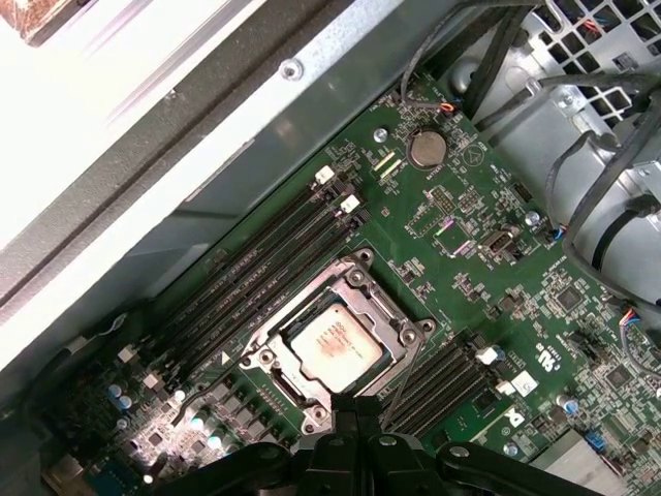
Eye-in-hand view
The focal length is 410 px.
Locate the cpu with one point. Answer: (333, 348)
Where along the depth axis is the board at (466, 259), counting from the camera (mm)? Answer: approx. 241mm
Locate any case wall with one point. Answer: (156, 156)
